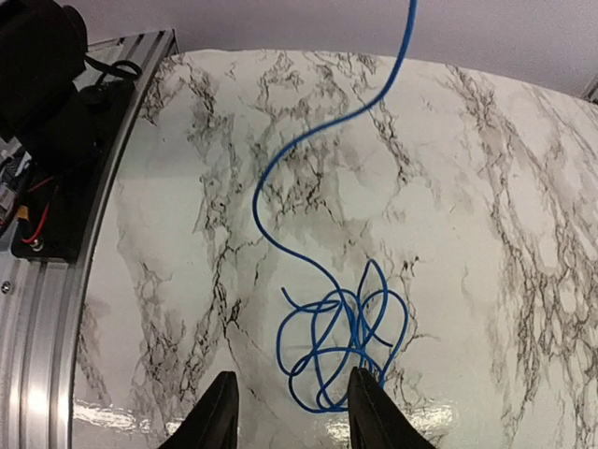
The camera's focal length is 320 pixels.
Question: would 4 cm of forward travel leave the gripper short of the small tangled coil near [346, 351]
A. Yes B. No
Answer: A. Yes

Question: If I wanted my jaws lined up with the small tangled coil near [346, 351], how far would I slide sideways?
A. 3.1 cm to the left B. 3.1 cm to the right
Answer: B. 3.1 cm to the right

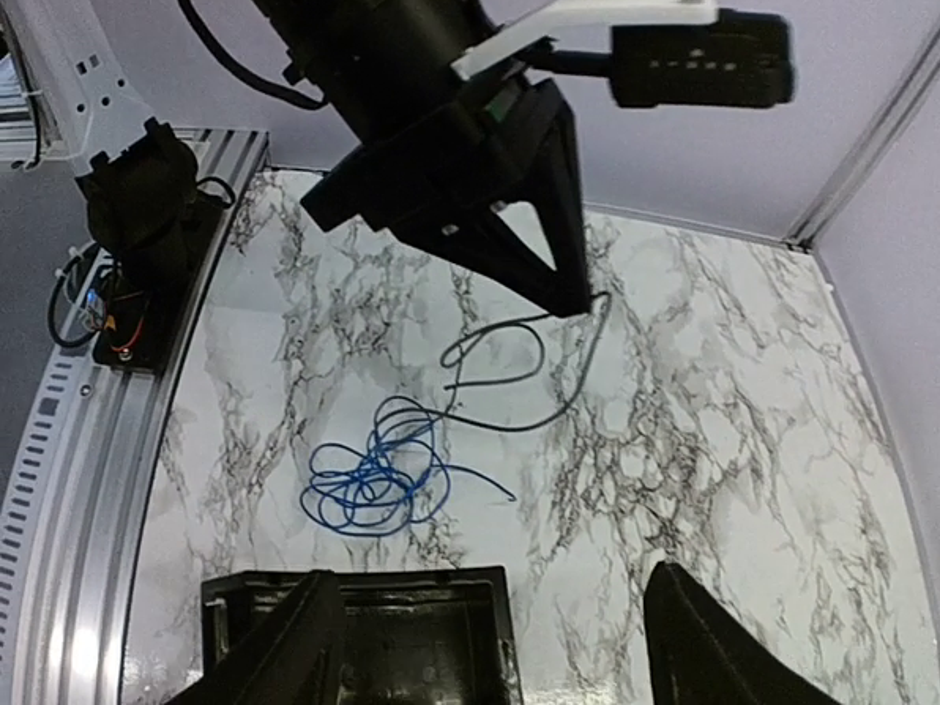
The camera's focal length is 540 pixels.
Question: would 46 cm of forward travel leave the gripper short of the blue coil near [374, 477]
A. No B. Yes
Answer: A. No

Question: If I wanted my jaws lined up with the blue coil near [374, 477], how far would I slide sideways?
A. 8.3 cm to the right B. 8.3 cm to the left
Answer: B. 8.3 cm to the left

